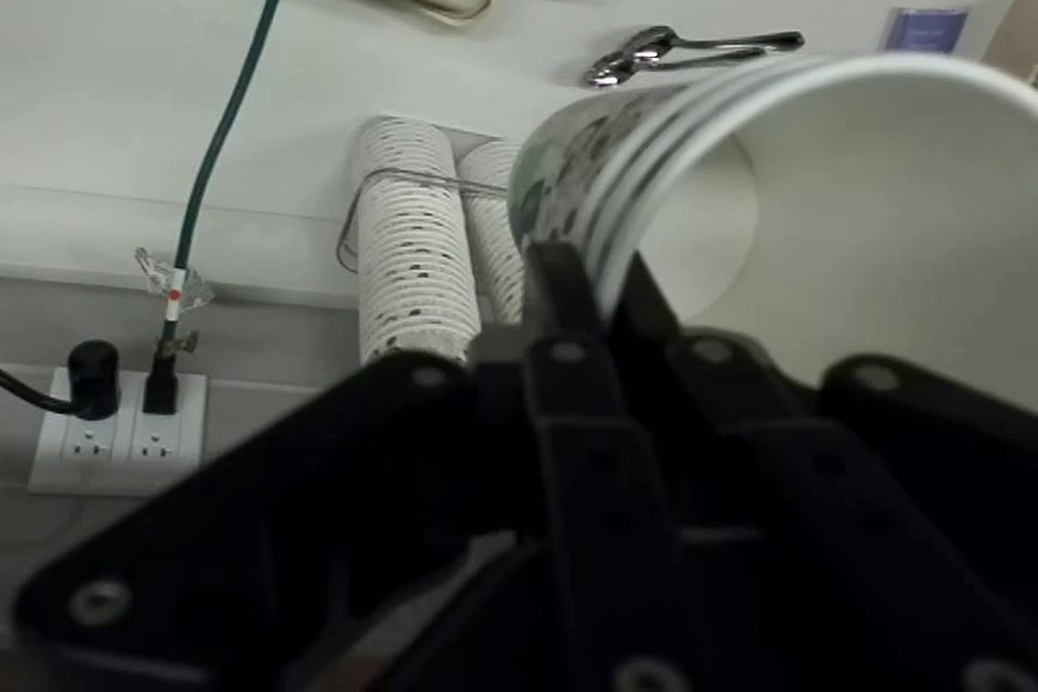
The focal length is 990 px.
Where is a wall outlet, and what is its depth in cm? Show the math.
Position in the image: (125, 454)
Opposite edges: (40, 430), (202, 437)
Apparent span = √((202 − 40)² + (437 − 430)²) = 162 px
Actual span ≈ 11.6 cm
Distance from the camera = focal length × actual span / apparent span = 990 × 11.6 / 162 = 70.9 cm
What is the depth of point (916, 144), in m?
0.195
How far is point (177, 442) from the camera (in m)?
0.735
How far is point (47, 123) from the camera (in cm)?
87.2
